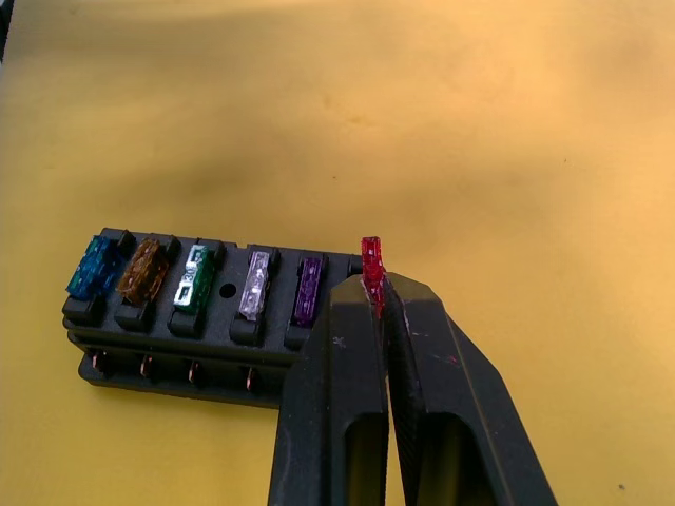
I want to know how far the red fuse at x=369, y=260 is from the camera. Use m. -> The red fuse at x=369, y=260 sits about 0.103 m away.
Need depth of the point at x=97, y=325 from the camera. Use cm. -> The depth is 11.4 cm.
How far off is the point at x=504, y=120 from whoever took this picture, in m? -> Close to 0.203 m.
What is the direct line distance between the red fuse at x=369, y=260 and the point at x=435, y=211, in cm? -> It comes to 7.6 cm.
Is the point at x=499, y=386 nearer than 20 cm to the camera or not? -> yes
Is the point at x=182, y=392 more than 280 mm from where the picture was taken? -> no
